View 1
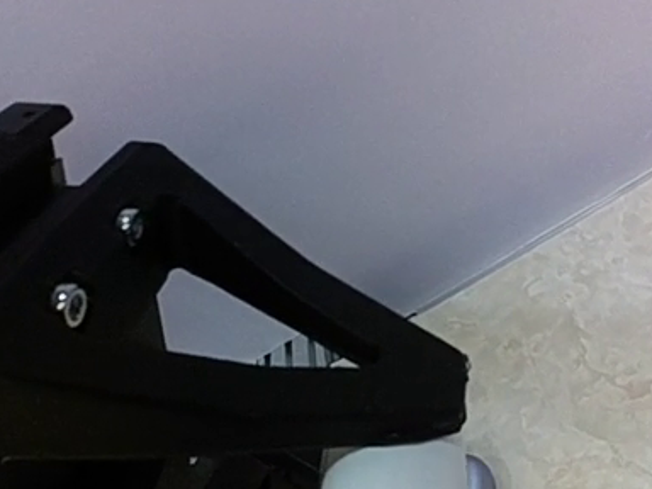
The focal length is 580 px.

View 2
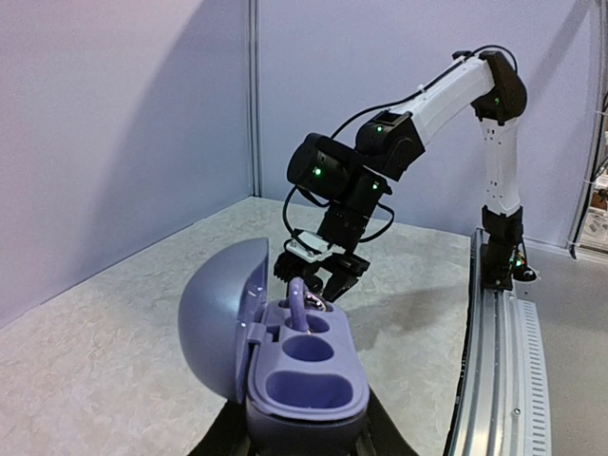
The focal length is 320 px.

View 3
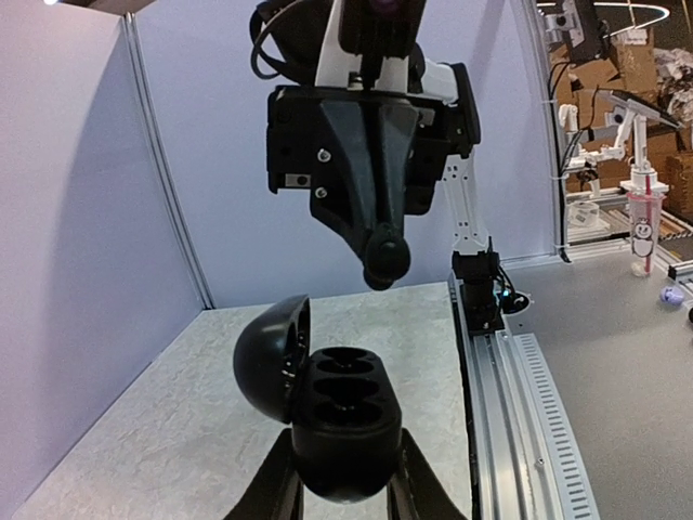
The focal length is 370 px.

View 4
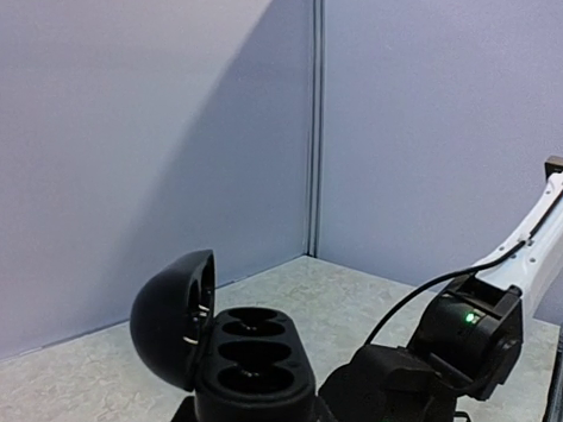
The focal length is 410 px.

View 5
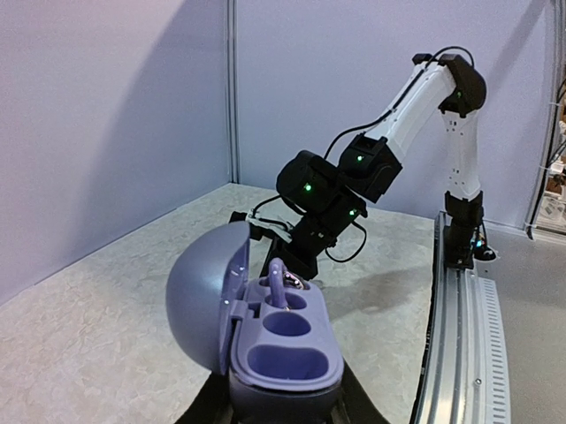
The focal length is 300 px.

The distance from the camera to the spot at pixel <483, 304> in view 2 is 20.4 inches.
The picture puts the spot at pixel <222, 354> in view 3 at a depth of 30.5 inches.
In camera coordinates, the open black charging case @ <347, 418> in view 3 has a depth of 2.8 inches.
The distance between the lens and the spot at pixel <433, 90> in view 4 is 34.9 inches.
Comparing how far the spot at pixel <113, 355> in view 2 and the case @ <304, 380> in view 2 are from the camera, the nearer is the case @ <304, 380> in view 2.
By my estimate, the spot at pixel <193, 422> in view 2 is 12.5 inches from the camera.
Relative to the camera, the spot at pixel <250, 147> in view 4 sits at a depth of 37.2 inches.
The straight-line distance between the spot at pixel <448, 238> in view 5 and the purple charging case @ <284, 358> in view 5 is 26.5 inches.
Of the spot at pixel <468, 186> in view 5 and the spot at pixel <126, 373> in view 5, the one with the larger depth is the spot at pixel <468, 186> in view 5.
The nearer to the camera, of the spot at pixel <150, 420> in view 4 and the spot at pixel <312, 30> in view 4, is the spot at pixel <150, 420> in view 4.
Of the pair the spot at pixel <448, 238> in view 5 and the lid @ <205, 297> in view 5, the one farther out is the spot at pixel <448, 238> in view 5.
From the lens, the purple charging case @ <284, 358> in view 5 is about 2.6 inches away.
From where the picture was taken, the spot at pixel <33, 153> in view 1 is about 3.9 inches away.
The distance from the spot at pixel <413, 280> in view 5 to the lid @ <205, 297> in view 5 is 21.8 inches.
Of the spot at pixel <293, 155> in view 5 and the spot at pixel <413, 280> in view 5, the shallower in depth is the spot at pixel <413, 280> in view 5.
